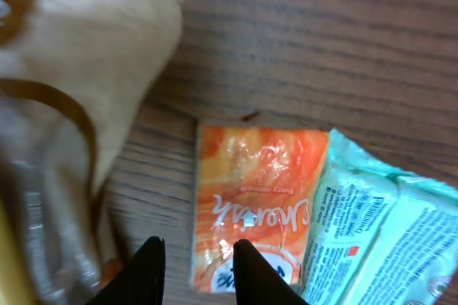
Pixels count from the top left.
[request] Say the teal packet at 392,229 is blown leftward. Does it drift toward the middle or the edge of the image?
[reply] The middle.
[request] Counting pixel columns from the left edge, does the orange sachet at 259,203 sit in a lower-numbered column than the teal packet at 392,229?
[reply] Yes.
